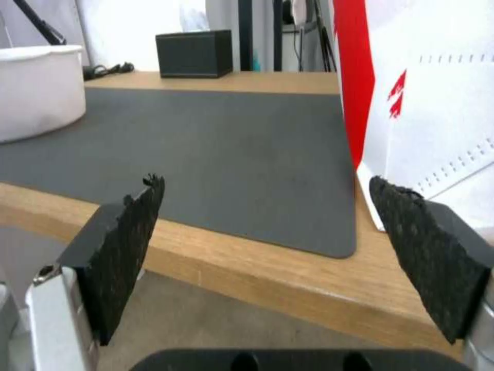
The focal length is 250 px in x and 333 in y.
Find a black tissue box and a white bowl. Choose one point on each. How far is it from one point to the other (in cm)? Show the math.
Black tissue box: pixel (189, 54), depth: about 74.6 cm
White bowl: pixel (41, 81), depth: about 39.2 cm
Difference in the image plane: about 22.5 cm
Depth difference = 74.6 - 39.2 = 35.4 cm
Straight-line distance = sqrt(difference in the image plane^2 + depth difference^2) = sqrt(22.5^2 + 35.4^2) = 41.9 cm
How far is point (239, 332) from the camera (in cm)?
114.3
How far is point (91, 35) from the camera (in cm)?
100.8
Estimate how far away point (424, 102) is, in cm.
16.4
